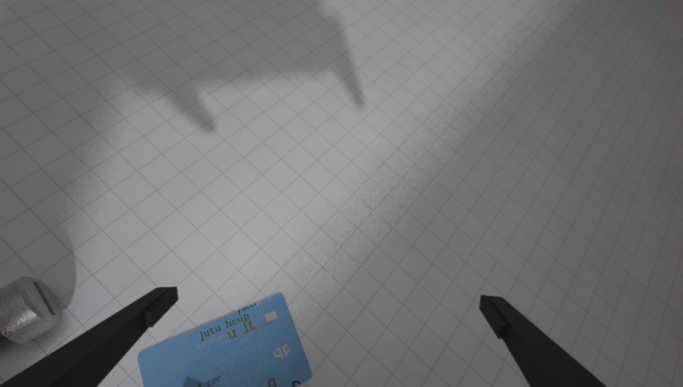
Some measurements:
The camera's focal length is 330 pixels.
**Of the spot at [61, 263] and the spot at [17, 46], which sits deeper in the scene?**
The spot at [17, 46]

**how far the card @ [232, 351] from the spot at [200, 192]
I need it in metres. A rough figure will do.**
0.11 m

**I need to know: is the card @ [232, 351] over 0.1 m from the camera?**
Yep

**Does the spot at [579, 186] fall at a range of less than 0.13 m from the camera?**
Nope

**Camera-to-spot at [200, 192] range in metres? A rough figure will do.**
0.23 m

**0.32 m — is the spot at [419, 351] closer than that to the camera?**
Yep

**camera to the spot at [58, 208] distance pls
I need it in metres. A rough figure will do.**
0.21 m

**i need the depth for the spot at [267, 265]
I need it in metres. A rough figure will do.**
0.22 m

